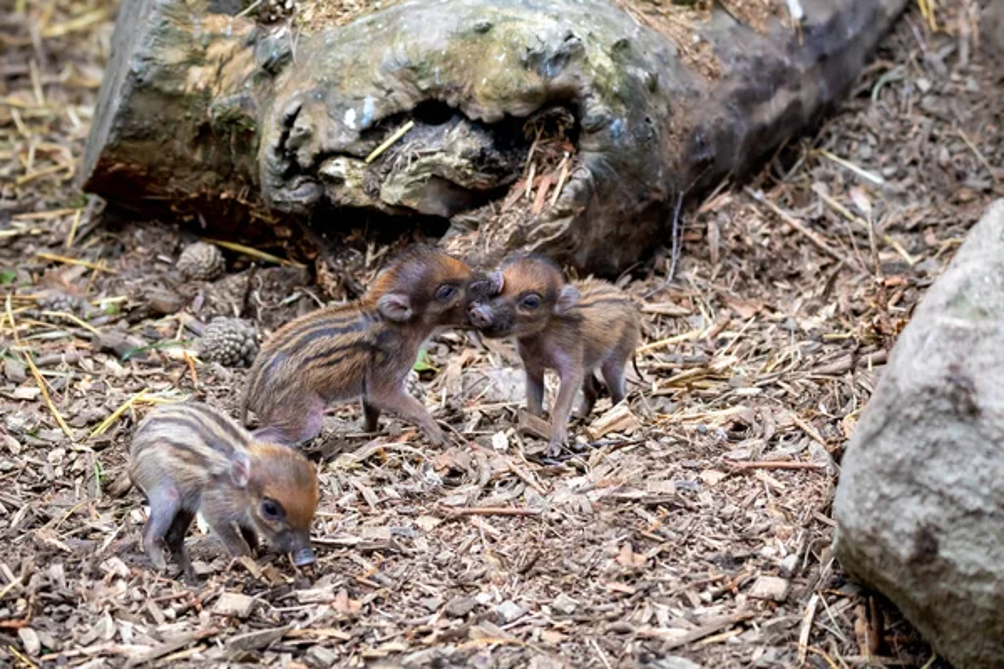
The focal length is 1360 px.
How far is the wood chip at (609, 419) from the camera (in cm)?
718.8
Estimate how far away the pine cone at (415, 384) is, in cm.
803.1
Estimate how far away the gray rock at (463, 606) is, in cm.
560.5
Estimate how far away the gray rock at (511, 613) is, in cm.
556.1
